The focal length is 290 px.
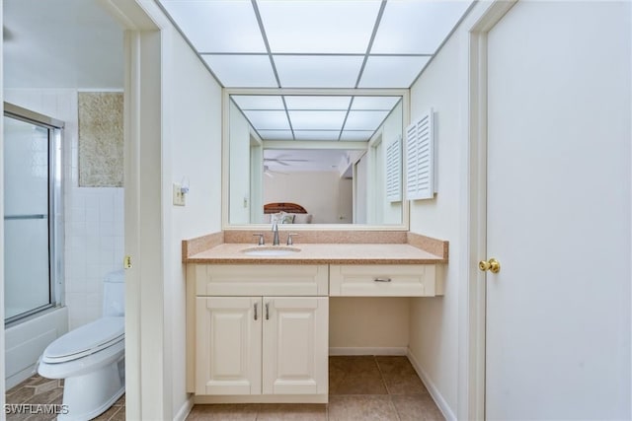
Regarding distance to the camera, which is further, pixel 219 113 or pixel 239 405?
pixel 219 113

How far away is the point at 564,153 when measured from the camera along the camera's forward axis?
90 centimetres

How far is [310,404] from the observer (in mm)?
1636

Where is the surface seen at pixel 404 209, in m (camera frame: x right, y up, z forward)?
(0.67, 0.01, 2.17)

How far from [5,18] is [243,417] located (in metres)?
2.43

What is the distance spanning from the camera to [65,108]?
2275 mm

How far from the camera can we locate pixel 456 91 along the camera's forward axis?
1.42 meters

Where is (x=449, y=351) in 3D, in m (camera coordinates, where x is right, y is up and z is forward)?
(0.69, -0.73, 1.50)

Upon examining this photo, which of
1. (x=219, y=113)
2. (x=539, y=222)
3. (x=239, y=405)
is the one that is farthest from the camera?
(x=219, y=113)

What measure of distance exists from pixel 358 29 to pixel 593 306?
1421 mm

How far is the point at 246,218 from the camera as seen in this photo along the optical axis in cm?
223

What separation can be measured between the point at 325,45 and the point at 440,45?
628mm

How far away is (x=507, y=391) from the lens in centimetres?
117

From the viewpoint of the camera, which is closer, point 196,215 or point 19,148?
point 196,215

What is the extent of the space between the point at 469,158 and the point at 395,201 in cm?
92

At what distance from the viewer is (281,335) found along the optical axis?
1.57 meters

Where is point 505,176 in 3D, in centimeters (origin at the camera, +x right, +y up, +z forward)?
(77, 14, 118)

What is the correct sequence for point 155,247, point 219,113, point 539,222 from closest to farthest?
point 539,222, point 155,247, point 219,113

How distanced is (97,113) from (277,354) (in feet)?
7.48

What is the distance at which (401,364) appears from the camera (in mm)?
2096

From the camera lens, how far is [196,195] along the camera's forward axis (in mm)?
1676

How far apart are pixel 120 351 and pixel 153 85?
4.90ft

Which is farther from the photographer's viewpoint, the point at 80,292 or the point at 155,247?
the point at 80,292
